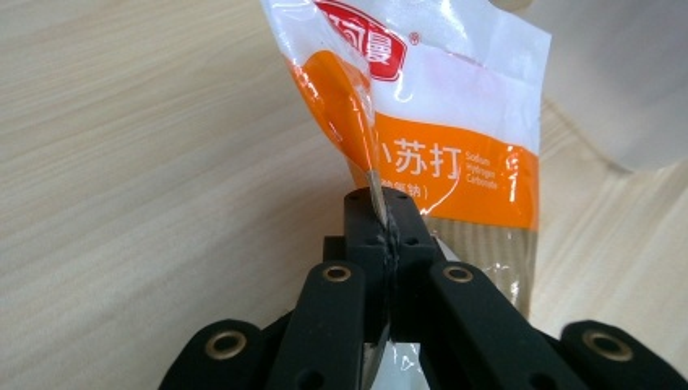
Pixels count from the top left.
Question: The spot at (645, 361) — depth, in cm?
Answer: ~5 cm

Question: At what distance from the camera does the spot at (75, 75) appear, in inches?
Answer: ~7 in

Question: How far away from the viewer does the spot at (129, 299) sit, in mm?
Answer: ~142 mm

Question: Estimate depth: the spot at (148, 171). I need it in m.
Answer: ~0.17 m

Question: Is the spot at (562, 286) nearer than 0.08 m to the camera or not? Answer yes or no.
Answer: No

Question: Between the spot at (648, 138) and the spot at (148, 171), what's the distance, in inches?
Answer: ~11 in

